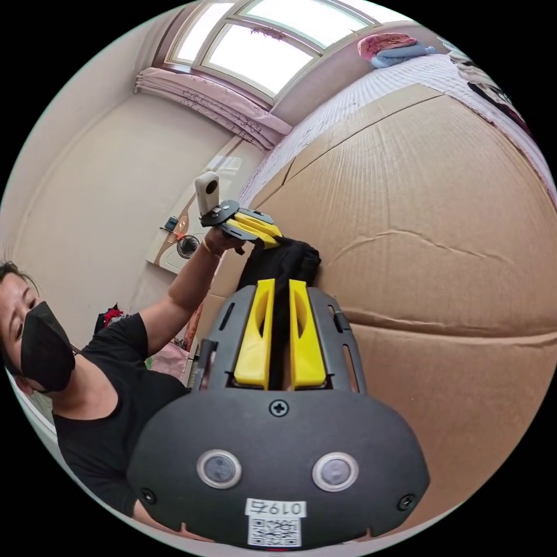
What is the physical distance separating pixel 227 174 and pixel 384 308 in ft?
9.481

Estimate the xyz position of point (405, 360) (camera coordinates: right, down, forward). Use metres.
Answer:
(0.133, 0.083, 0.130)

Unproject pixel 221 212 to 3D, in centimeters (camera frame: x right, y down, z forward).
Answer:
(-12.6, -15.0, 31.8)

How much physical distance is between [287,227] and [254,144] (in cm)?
309.5

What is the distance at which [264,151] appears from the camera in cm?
248.1

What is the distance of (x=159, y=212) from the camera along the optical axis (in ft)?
5.729

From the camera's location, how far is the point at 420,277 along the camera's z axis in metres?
0.149

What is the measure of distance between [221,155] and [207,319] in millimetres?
2768

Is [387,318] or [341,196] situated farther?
[341,196]

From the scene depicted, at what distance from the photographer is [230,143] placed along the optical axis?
88.15 inches

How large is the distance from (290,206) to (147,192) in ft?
7.916

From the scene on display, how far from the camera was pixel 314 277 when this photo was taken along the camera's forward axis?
0.301 meters

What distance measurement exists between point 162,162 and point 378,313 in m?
3.117

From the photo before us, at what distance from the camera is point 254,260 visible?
0.486 metres

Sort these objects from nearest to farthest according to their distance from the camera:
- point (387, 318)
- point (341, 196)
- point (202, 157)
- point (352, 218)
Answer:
point (387, 318) < point (352, 218) < point (341, 196) < point (202, 157)

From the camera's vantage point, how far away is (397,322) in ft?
0.508

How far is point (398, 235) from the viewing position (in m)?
0.189

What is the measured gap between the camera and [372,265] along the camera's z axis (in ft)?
0.693

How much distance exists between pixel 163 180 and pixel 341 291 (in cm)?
279.7

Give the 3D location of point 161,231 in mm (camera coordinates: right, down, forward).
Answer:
(-1549, -665, 1723)

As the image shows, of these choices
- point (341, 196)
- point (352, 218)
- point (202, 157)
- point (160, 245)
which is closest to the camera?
point (352, 218)

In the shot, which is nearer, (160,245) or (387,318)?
(387,318)

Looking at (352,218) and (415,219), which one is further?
(352,218)
